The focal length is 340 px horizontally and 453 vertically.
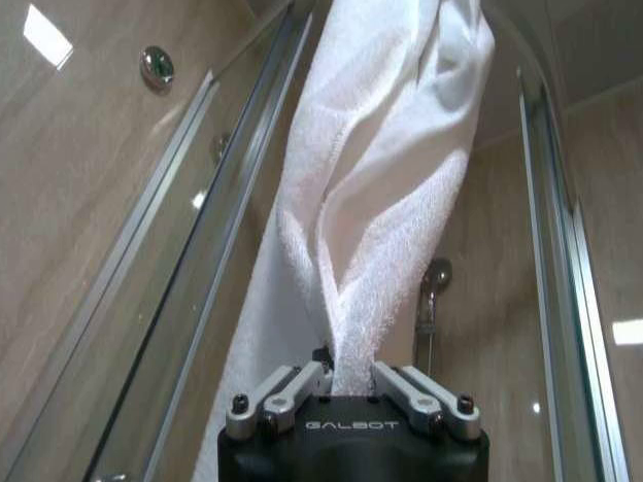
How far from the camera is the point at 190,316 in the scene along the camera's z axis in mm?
477

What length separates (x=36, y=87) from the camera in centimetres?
74.9

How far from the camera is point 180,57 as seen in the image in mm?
1046

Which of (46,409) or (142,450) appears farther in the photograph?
(46,409)

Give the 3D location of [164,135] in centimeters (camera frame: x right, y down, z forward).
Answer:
(-45.2, -22.7, 96.1)

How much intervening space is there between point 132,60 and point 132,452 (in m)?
0.822

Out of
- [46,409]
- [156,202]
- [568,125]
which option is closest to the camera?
[46,409]

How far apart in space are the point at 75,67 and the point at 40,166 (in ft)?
0.688

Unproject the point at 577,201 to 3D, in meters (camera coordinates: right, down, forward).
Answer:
(0.769, -0.089, 0.992)

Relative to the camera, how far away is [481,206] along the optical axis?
1216mm

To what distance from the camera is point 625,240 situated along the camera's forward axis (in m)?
0.880

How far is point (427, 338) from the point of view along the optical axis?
3.591 feet

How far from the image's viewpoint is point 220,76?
3.482 feet

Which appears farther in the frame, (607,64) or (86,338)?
(607,64)

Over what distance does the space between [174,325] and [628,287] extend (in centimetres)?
103.1

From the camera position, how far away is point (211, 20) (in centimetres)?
115.9

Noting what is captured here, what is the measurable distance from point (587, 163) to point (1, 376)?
1573mm

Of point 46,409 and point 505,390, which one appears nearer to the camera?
point 46,409

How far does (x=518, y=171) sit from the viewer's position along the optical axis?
1.192 m

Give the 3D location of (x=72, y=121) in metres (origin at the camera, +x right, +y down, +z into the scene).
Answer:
(-0.591, -0.213, 0.793)

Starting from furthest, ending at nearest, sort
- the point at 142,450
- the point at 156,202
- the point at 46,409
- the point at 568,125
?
1. the point at 568,125
2. the point at 156,202
3. the point at 46,409
4. the point at 142,450

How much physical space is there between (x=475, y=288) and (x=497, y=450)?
1.235 ft

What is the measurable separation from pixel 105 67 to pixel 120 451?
30.56 inches
